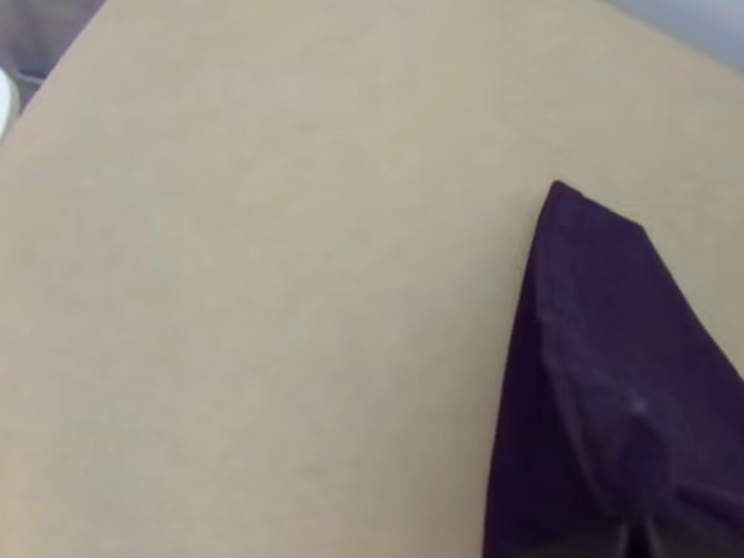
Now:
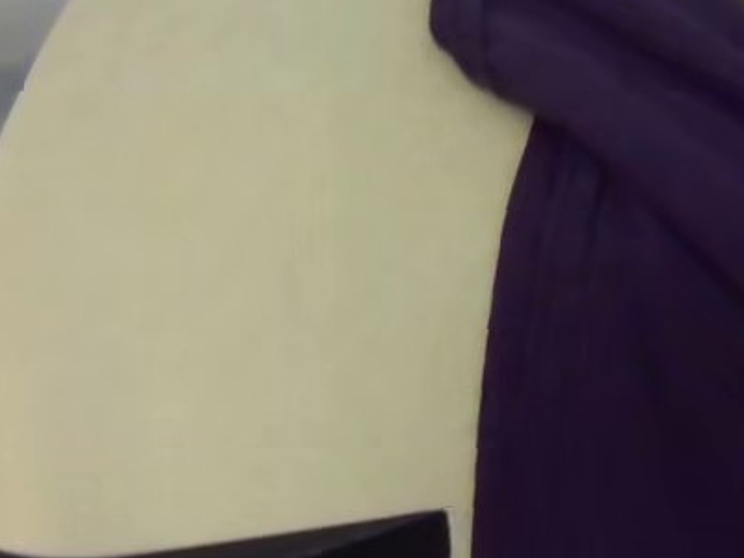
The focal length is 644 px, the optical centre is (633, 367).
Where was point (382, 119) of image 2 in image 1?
[461, 205]
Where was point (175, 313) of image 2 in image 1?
[239, 329]
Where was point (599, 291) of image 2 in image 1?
[620, 410]
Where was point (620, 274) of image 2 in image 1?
[638, 399]
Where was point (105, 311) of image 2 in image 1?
[159, 302]
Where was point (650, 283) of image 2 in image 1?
[658, 412]
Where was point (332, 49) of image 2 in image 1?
[424, 116]
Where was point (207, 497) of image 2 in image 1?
[248, 512]
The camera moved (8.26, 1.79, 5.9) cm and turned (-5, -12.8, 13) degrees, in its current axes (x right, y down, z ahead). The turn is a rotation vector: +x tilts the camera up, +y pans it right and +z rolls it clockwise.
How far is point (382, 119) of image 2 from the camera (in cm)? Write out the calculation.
Match in image 1: (461, 205)
Lens distortion: too large to triangulate
Estimated depth ≈ 27.8 cm
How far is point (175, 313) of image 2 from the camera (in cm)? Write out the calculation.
Match in image 1: (239, 329)
Lens distortion: too large to triangulate
Estimated depth ≈ 23.9 cm
